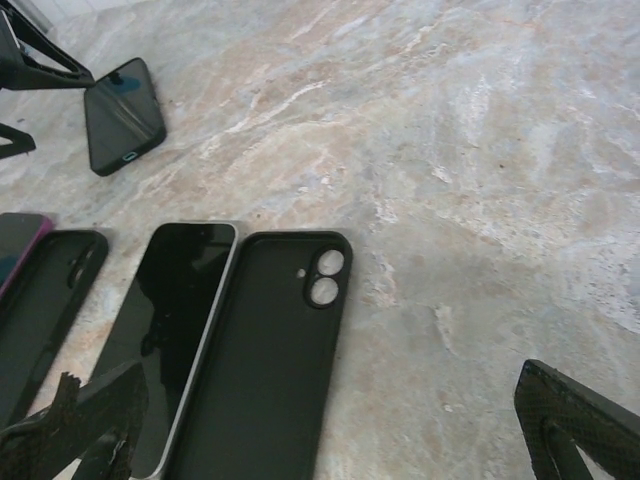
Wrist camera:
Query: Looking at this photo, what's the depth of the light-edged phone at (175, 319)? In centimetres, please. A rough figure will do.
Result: ~23 centimetres.
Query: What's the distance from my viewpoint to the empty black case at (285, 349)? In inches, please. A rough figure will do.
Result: ~8 inches.
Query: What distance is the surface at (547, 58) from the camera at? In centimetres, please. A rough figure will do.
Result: ~26 centimetres.
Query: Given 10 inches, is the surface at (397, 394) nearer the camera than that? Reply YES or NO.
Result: YES.
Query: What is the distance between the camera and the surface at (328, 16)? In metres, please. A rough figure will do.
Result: ~0.36 metres.
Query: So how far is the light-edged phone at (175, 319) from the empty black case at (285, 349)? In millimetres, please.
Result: ~73 millimetres.
